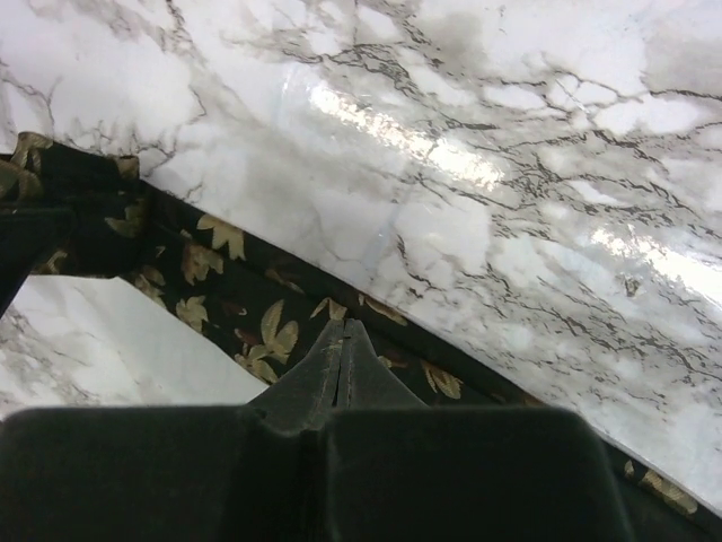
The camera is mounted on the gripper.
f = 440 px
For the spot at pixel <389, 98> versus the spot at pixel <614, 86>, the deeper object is the spot at pixel <389, 98>.
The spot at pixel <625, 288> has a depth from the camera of 16.8 cm.
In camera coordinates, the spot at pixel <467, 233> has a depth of 18.5 cm.
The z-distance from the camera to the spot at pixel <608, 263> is 16.9 cm.
